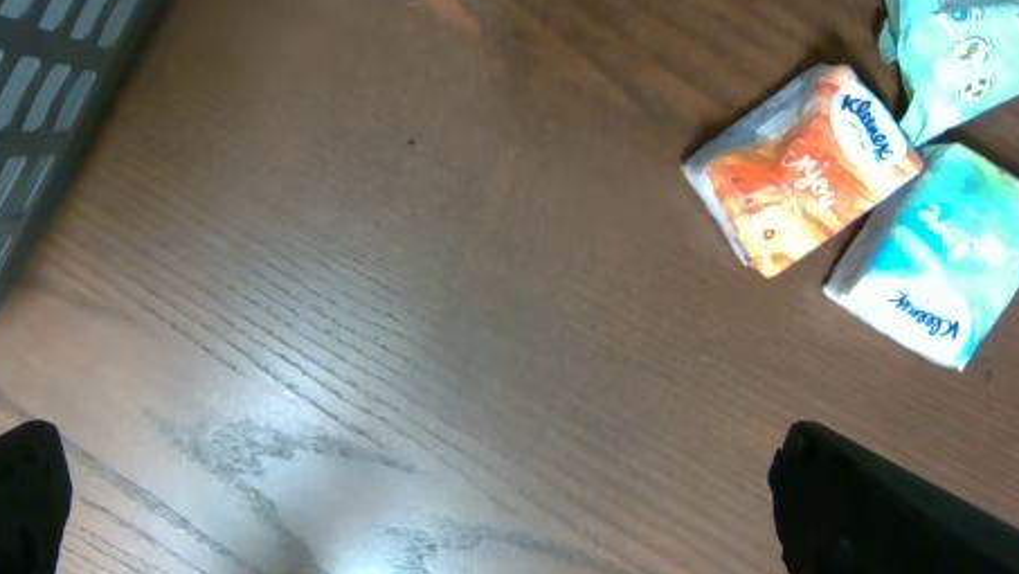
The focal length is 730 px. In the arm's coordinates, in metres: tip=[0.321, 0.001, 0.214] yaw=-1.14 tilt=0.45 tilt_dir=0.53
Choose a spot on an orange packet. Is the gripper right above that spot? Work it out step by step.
Orange packet: pixel (815, 158)
Spot straight below the gripper: (433, 286)
Gap right in the picture: about 0.144 m
Gap up in the picture: about 0.054 m
Picture right, in the arm's axes = (cos(yaw), sin(yaw)) = (cos(-1.14), sin(-1.14)) = (0.418, -0.909)
Picture up, in the arm's axes = (-sin(yaw), cos(yaw)) = (0.909, 0.418)
Move = gap right * picture right + gap up * picture up = 0.144 * (0.418, -0.909) + 0.054 * (0.909, 0.418) = (0.109, -0.108) m
New position = tip + move = (0.321, 0.001) + (0.109, -0.108) = (0.430, -0.107) m
Distance to move = sqrt(0.109^2 + (-0.108)^2) = 0.153 m
Lined up (within 0.02 m)? 0.153 >= 0.02, so no
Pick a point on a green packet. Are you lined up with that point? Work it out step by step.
Green packet: pixel (1004, 7)
Spot straight below the gripper: (433, 286)
Gap right in the picture: about 0.207 m
Gap up in the picture: about 0.108 m
Picture right, in the arm's axes = (cos(yaw), sin(yaw)) = (cos(-1.14), sin(-1.14)) = (0.418, -0.909)
Picture up, in the arm's axes = (-sin(yaw), cos(yaw)) = (0.909, 0.418)
Move = gap right * picture right + gap up * picture up = 0.207 * (0.418, -0.909) + 0.108 * (0.909, 0.418) = (0.185, -0.143) m
New position = tip + move = (0.321, 0.001) + (0.185, -0.143) = (0.506, -0.142) m
Distance to move = sqrt(0.185^2 + (-0.143)^2) = 0.234 m
Lined up (within 0.02 m)? 0.234 >= 0.02, so no
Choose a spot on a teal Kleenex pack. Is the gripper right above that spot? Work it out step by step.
Teal Kleenex pack: pixel (943, 253)
Spot straight below the gripper: (433, 286)
Gap right in the picture: about 0.194 m
Gap up in the picture: about 0.019 m
Picture right, in the arm's axes = (cos(yaw), sin(yaw)) = (cos(-1.14), sin(-1.14)) = (0.418, -0.909)
Picture up, in the arm's axes = (-sin(yaw), cos(yaw)) = (0.909, 0.418)
Move = gap right * picture right + gap up * picture up = 0.194 * (0.418, -0.909) + 0.019 * (0.909, 0.418) = (0.098, -0.168) m
New position = tip + move = (0.321, 0.001) + (0.098, -0.168) = (0.419, -0.167) m
Distance to move = sqrt(0.098^2 + (-0.168)^2) = 0.194 m
Lined up (within 0.02 m)? 0.194 >= 0.02, so no
